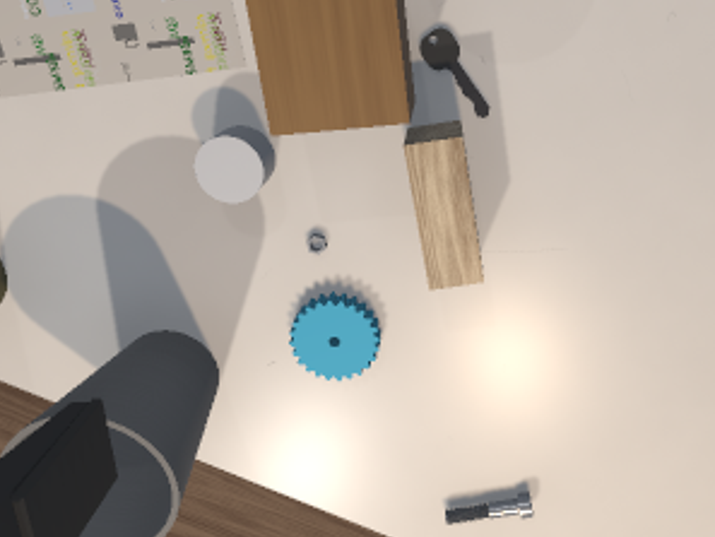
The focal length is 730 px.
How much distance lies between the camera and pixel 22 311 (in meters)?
0.444

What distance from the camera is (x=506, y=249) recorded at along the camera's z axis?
39.5 cm

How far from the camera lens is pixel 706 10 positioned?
33.7cm

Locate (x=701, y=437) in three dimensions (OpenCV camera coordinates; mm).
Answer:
(214, 104, 425)

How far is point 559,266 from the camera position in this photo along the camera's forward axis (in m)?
0.395

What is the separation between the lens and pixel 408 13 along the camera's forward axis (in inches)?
14.06

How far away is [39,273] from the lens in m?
0.433

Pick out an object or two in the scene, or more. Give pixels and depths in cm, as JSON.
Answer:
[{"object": "key", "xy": [446, 58], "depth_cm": 36.0}, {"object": "cup", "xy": [157, 412], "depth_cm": 35.9}, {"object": "block", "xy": [444, 203], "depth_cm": 34.5}, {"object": "cube", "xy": [333, 54], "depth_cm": 31.0}, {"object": "gear", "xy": [335, 335], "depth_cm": 41.3}, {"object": "cylinder", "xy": [234, 164], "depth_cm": 36.8}]

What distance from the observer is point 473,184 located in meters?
0.384

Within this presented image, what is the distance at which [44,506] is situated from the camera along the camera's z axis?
89 mm
